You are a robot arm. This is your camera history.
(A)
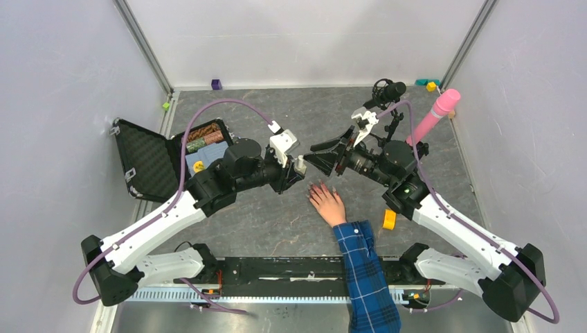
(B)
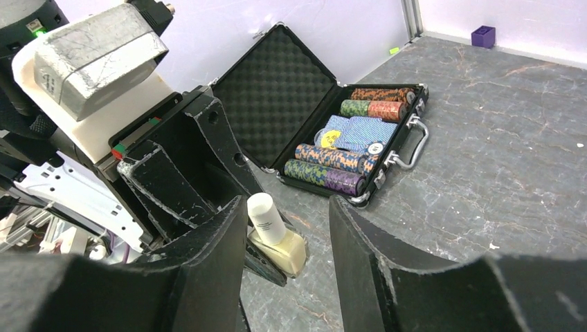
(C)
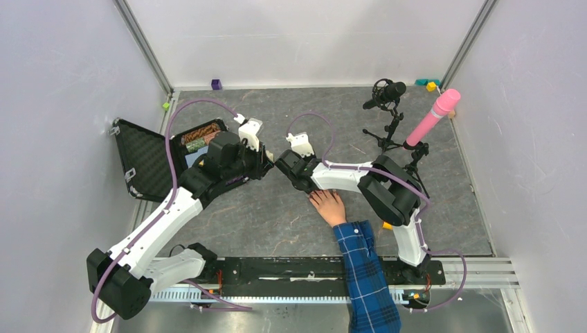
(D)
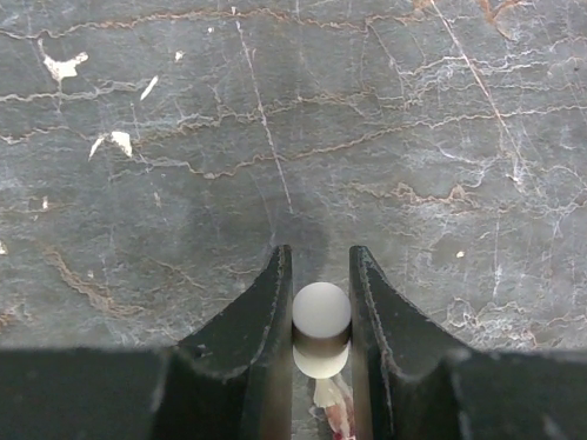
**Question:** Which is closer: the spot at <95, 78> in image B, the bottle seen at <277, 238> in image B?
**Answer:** spot at <95, 78> in image B

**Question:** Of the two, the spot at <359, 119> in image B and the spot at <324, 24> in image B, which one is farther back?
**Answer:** spot at <324, 24> in image B

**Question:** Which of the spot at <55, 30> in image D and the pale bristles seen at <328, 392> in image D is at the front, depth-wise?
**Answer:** spot at <55, 30> in image D

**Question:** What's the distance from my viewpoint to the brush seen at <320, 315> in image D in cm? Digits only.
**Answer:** 12.6

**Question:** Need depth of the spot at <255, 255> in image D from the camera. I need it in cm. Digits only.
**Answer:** 16.2

